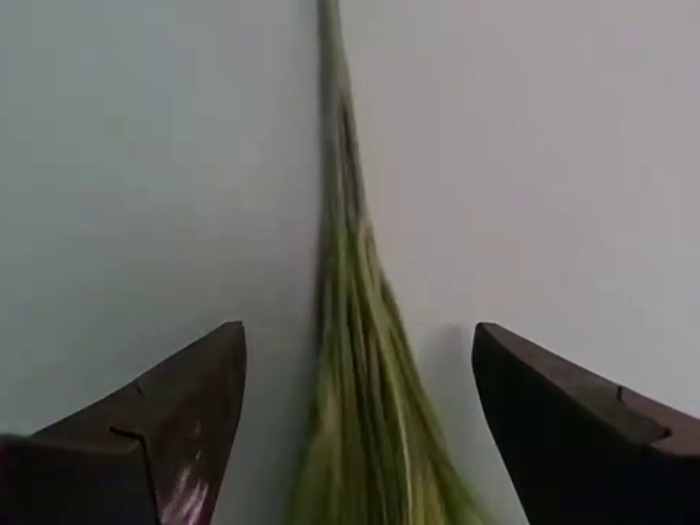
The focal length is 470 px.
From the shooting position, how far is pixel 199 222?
12.3 centimetres

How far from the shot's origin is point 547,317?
131 mm

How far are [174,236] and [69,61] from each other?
56mm

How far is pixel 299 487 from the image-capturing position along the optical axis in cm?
11.5

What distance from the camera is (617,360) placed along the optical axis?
0.131m

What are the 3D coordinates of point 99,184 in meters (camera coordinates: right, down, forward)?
(-0.066, -0.021, 0.121)

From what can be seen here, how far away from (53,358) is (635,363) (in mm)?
152

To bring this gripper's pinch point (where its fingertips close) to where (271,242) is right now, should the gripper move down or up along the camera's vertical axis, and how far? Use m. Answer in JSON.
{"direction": "up", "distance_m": 0.024}

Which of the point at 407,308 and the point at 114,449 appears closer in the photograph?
the point at 114,449

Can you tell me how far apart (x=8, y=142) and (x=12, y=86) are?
1.5 cm

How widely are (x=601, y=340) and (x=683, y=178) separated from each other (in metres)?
0.054

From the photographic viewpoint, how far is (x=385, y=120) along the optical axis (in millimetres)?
133

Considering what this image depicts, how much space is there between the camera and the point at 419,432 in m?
0.117

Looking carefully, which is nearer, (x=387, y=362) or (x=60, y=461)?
(x=60, y=461)

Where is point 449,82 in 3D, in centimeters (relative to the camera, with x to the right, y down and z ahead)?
(2.8, -5.2, 13.7)

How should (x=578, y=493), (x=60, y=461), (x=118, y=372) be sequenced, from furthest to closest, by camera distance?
1. (x=118, y=372)
2. (x=578, y=493)
3. (x=60, y=461)

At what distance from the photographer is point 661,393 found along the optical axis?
0.430ft

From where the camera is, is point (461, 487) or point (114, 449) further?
point (461, 487)

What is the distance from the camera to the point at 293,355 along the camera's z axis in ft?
0.397

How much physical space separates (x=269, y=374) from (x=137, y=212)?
0.055 m

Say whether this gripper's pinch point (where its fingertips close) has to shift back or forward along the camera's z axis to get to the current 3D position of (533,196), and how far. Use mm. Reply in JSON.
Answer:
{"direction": "forward", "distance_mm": 26}

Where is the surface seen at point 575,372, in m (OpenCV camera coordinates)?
(0.038, 0.019, 0.082)

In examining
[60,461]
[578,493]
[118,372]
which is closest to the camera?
[60,461]

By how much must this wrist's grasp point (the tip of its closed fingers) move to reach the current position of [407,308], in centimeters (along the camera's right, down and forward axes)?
(1.1, -0.6, 1.6)

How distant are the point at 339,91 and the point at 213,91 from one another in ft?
0.113

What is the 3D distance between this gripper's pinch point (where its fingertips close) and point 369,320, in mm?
10

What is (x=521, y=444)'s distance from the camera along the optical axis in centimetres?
8.8
